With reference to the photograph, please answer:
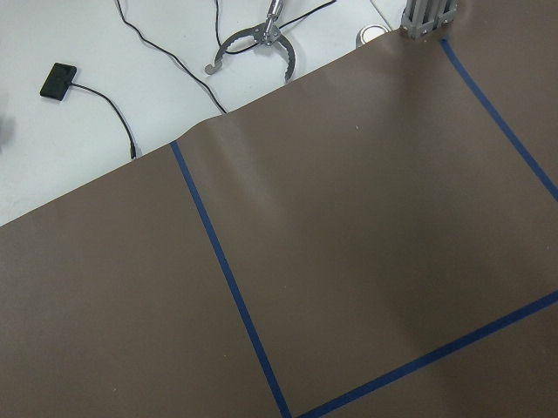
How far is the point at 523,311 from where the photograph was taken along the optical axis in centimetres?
45.1

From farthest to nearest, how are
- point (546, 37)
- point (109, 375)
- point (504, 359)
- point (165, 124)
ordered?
1. point (165, 124)
2. point (546, 37)
3. point (109, 375)
4. point (504, 359)

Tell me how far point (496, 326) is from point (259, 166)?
13.59 inches

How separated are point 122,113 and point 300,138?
374 mm

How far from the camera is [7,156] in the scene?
0.749 m

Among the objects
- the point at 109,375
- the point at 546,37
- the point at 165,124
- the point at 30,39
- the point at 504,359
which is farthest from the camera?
the point at 30,39

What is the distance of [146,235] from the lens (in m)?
0.551

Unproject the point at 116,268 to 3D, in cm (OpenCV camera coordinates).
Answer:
(-21.8, 7.8, 54.3)

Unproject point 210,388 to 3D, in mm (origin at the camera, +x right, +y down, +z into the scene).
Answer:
(-81, 212, 480)

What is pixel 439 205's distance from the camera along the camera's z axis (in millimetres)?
500

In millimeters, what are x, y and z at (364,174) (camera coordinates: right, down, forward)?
(111, -47, 527)

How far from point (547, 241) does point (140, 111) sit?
0.660 meters

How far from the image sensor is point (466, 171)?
1.661ft

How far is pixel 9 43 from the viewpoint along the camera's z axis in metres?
0.834

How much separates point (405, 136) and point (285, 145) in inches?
6.30

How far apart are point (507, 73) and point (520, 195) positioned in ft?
0.560

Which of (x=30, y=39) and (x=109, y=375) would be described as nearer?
(x=109, y=375)

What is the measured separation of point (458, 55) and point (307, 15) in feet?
1.001

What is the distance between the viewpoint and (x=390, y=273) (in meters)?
0.486

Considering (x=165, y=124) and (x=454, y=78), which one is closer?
(x=454, y=78)

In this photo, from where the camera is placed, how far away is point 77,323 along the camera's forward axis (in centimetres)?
53.0

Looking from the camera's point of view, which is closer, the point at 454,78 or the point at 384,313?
the point at 384,313

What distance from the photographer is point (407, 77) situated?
556mm
